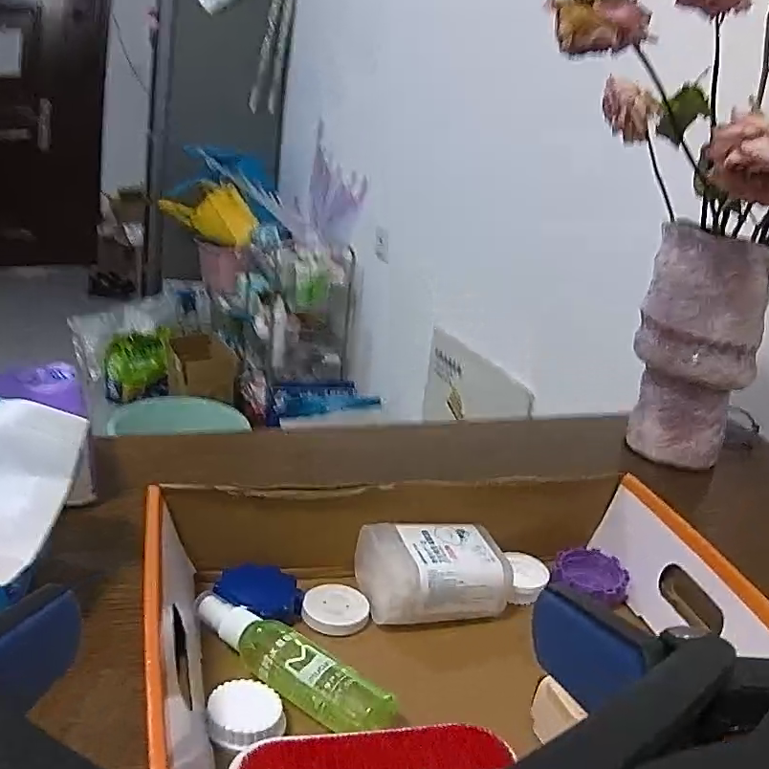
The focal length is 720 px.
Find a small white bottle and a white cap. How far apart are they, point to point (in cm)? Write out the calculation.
Small white bottle: pixel (420, 573), depth: about 39.5 cm
White cap: pixel (330, 607), depth: about 41.2 cm
Offset across the image: about 5.6 cm
Depth offset = 41.2 - 39.5 = 1.7 cm
Straight-line distance = sqrt(offset across the image^2 + depth offset^2) = sqrt(5.6^2 + 1.7^2) = 5.9 cm
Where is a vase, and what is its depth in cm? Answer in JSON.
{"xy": [707, 296], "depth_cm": 58.5}
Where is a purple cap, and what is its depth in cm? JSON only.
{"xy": [585, 564], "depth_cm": 44.9}
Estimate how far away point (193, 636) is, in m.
0.365
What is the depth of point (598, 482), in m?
0.468
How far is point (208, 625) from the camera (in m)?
0.384
